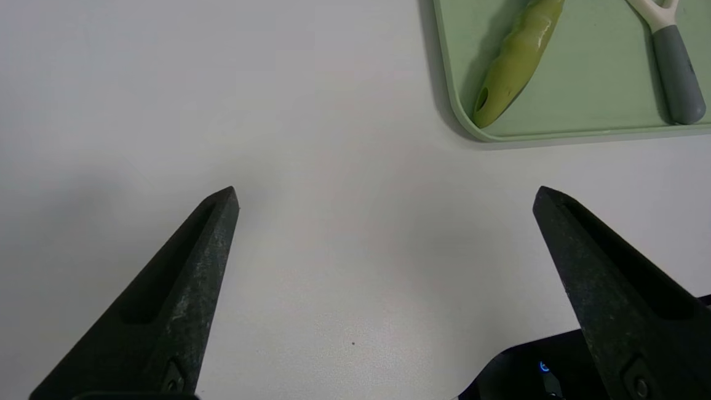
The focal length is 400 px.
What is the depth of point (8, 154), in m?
0.203
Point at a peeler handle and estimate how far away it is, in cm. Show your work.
Location: (678, 76)
Edge pixels: (660, 29), (692, 123)
Apparent size = √((692 − 660)² + (123 − 29)²) = 99 px
True size ≈ 8.6 cm
Distance = focal length × true size ÷ apparent size = 400 × 8.6 ÷ 99 = 34.7 cm
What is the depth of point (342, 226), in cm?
24.9
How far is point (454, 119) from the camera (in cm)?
28.0
